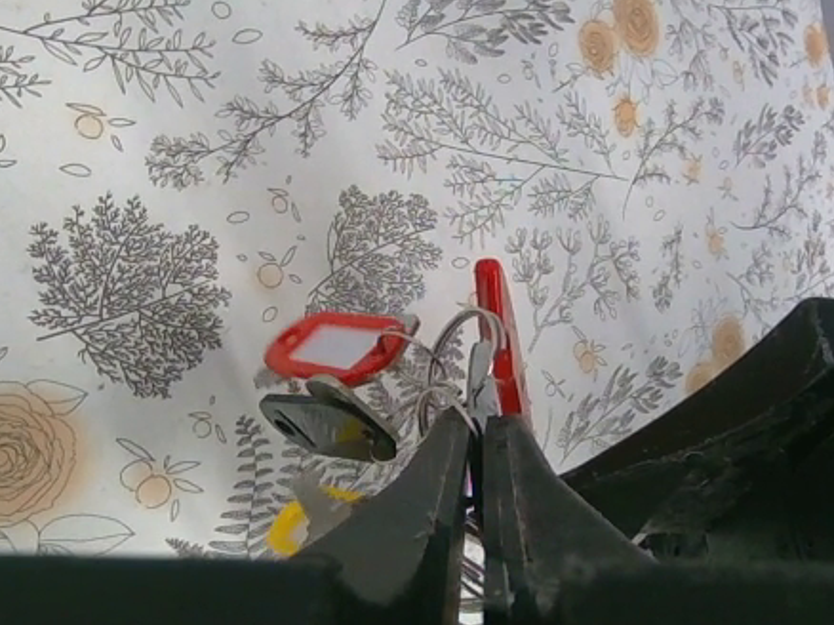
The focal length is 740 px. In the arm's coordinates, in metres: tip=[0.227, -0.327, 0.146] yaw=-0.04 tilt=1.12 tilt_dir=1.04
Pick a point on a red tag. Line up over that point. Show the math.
Red tag: at (341, 345)
Where the gripper would land: (199, 405)
Offset right in the image ≈ 0.034 m
Offset up in the image ≈ 0.019 m
Image right, in the arm's axes = (cos(yaw), sin(yaw)) = (cos(-0.04), sin(-0.04)) = (0.999, -0.040)
Image up, in the arm's axes = (-sin(yaw), cos(yaw)) = (0.040, 0.999)
Move = offset right · image right + offset up · image up = 0.034 · (0.999, -0.040) + 0.019 · (0.040, 0.999) = (0.035, 0.018) m
Goal = tip + move = (0.227, -0.327) + (0.035, 0.018) = (0.262, -0.309) m
Length of the move = √(0.035² + 0.018²) = 0.039 m
Lined up already (within 0.02 m)? 0.039 ≥ 0.02, so no
